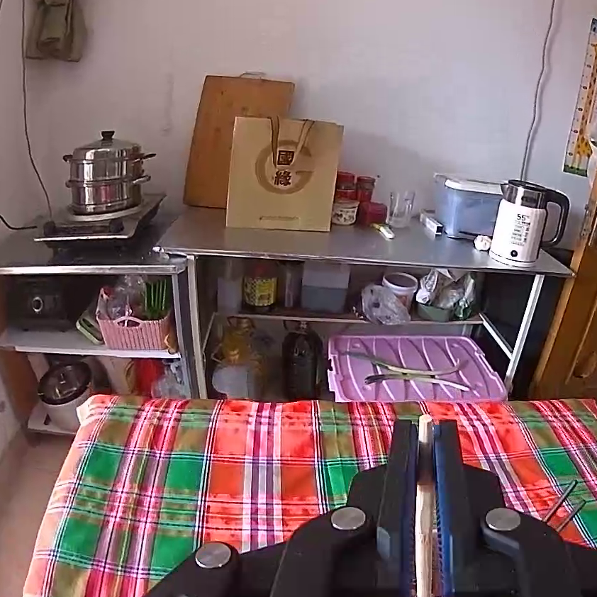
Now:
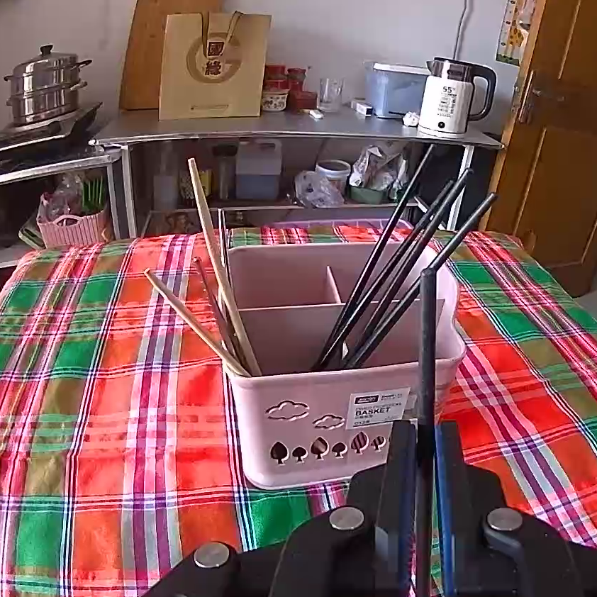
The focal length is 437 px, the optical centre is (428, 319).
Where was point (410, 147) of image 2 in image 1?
[480, 271]
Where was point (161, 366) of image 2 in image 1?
hidden
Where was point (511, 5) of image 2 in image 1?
[578, 112]
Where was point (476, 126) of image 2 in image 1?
[547, 251]
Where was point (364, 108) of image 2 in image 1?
[434, 224]
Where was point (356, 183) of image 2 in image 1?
[423, 301]
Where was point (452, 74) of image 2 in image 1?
[525, 200]
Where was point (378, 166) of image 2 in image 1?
[445, 283]
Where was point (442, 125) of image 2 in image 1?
[515, 254]
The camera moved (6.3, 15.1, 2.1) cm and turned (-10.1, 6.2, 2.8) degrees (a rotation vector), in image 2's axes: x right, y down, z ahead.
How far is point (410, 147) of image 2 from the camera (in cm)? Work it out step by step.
Match in image 1: (480, 271)
Lens distortion: too large to triangulate
Depth by eye ≈ 154.6 cm
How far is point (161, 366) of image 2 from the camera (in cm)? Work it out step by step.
Match in image 1: hidden, so can't triangulate
Depth by eye ≈ 34.0 cm
